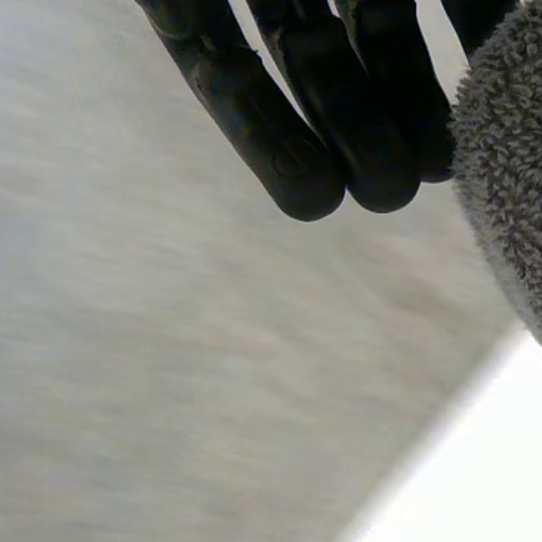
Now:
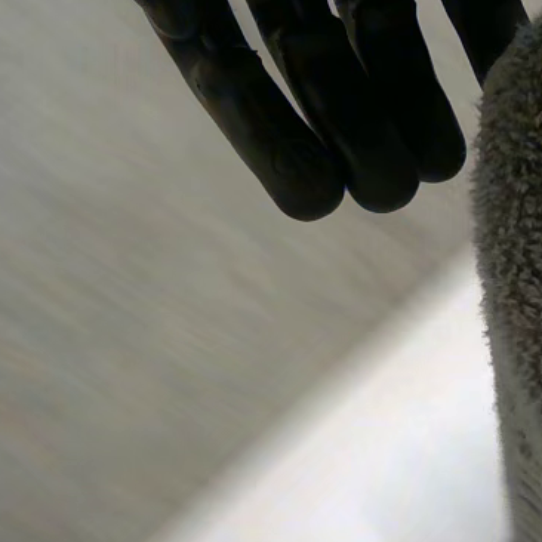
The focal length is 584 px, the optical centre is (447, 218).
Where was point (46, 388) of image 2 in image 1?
[89, 532]
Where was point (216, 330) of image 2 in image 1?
[261, 446]
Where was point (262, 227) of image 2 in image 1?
[298, 330]
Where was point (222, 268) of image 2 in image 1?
[261, 379]
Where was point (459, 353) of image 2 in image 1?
[519, 441]
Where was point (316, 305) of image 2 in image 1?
[361, 406]
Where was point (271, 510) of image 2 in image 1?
out of view
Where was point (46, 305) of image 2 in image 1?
[84, 442]
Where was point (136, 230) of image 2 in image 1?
[171, 350]
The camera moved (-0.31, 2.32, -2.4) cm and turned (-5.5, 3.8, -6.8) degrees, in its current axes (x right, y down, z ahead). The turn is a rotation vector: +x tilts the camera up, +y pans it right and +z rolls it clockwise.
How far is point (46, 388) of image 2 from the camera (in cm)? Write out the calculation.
Same point in image 1: (89, 532)
Lens distortion: small
With the camera's turn undone = (89, 532) rotated by (5.5, -3.8, 6.8) degrees = (18, 429)
Parallax in y = 429 - 388 = 41 px
Pixels from centre = 429 - 218 = 211 px
Depth = (focal length * move down - pixels from centre * move ahead) / parallax = (584 * 2.32 - 211 * (-2.4)) / 41 = (1354.88 - (-506.4)) / 41 = 1861.28 / 41 = 45.4 cm
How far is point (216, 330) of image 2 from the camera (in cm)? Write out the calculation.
Same point in image 1: (261, 446)
Lens distortion: small
With the camera's turn undone = (261, 446) rotated by (5.5, -3.8, 6.8) degrees = (201, 363)
Parallax in y = 363 - 330 = 33 px
Pixels from centre = 363 - 218 = 145 px
Depth = (focal length * move down - pixels from centre * move ahead) / parallax = (584 * 2.32 - 145 * (-2.4)) / 33 = (1354.88 - (-348)) / 33 = 1702.88 / 33 = 51.6 cm
